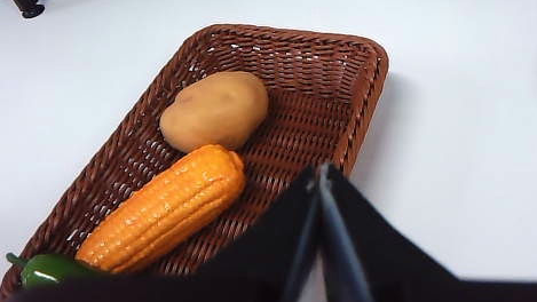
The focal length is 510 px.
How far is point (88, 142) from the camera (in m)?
0.496
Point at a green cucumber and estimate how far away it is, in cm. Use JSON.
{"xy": [52, 269], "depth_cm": 32.5}
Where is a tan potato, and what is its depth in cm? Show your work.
Location: (216, 110)
Opposite edges: (162, 114), (268, 108)
Size in the image = √((268 - 162)² + (114 - 108)²) = 106 px
Real size ≈ 8.5 cm
Distance from the camera = focal length · real size / size in the image = 510 · 8.5 / 106 = 40.9 cm
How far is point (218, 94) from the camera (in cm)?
41.0
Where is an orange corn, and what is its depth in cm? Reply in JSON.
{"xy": [164, 206], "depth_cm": 35.9}
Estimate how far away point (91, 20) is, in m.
0.653
